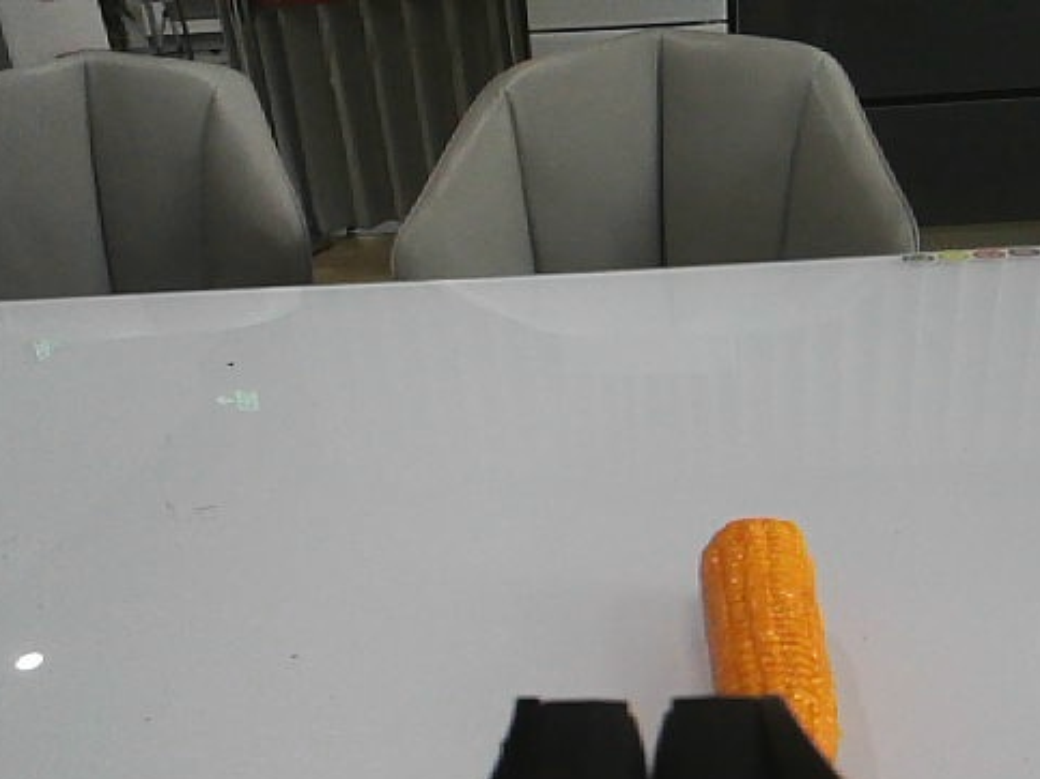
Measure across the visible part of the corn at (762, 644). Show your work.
True size ≈ 4.1 cm
Edge pixels: (709, 651), (826, 636)
Size in the image = sqrt((826 - 709)^2 + (651 - 636)^2) = 118 px
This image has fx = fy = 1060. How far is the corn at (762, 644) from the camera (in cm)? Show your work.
Depth = focal length * true size / size in the image = 1060 * 4.1 / 118 = 36.8 cm
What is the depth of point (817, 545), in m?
0.485
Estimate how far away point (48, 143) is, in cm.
114.1
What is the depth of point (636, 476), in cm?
55.6
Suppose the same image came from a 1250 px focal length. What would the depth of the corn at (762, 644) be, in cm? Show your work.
Depth = focal length * true size / size in the image = 1250 * 4.1 / 118 = 43.4 cm
